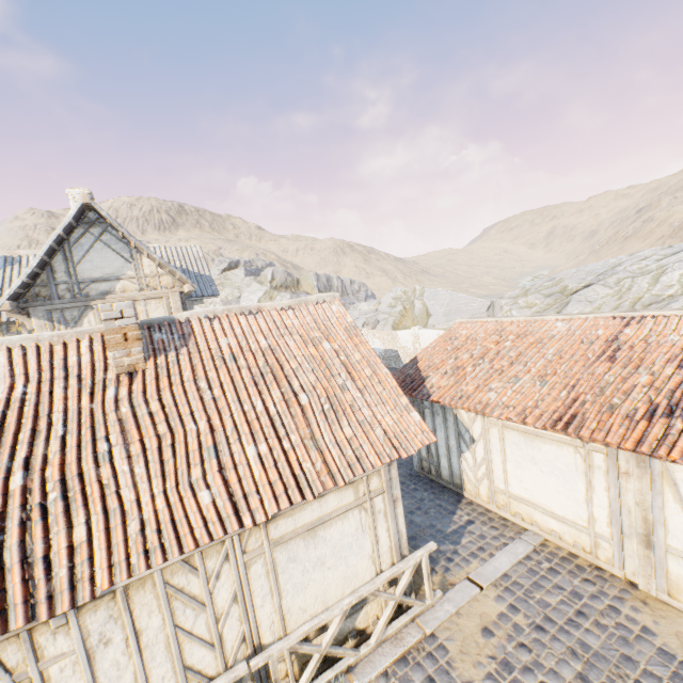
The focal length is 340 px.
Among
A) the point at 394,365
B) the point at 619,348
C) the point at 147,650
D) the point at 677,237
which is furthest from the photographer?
the point at 677,237

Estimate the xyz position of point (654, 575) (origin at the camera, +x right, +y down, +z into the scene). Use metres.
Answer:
(5.37, 4.02, 5.86)

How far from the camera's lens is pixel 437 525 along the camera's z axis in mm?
8492

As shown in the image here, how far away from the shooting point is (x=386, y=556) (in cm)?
614

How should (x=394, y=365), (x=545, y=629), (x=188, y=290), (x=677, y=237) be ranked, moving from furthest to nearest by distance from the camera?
(x=677, y=237) > (x=394, y=365) > (x=188, y=290) > (x=545, y=629)

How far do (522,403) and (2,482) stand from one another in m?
8.36

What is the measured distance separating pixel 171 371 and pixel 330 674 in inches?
216

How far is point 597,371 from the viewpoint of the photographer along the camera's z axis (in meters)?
6.72

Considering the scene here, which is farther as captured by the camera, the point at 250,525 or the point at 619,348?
the point at 619,348

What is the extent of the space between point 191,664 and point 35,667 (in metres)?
1.74

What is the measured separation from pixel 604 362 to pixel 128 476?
868 cm

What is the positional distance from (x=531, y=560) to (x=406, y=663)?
3.36 m

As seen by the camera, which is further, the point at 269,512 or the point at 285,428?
the point at 285,428

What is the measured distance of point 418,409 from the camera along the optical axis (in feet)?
34.5

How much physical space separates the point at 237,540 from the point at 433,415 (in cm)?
670

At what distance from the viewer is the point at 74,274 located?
1055 centimetres

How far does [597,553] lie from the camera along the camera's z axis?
6676mm

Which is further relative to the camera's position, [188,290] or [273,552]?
[188,290]

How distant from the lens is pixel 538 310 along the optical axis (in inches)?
729

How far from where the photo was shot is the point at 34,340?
230 inches

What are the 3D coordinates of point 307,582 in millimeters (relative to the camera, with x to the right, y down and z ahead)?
(-529, 3790, 5379)

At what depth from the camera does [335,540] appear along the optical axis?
561cm

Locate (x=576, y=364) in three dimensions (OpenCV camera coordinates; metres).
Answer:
(4.96, 0.48, 7.20)
